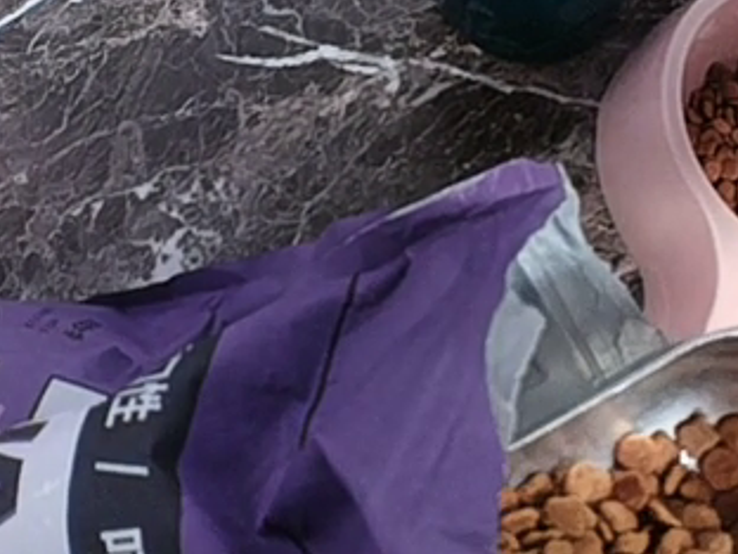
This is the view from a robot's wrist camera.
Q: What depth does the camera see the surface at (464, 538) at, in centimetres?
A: Roughly 8.2 centimetres
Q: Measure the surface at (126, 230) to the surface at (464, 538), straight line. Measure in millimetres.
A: Roughly 274 millimetres
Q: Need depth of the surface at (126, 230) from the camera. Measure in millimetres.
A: Roughly 328 millimetres
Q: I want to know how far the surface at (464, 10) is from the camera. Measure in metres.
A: Roughly 0.319 metres
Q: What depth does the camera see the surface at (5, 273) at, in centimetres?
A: Roughly 32.7 centimetres
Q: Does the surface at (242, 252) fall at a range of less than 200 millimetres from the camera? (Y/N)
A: N
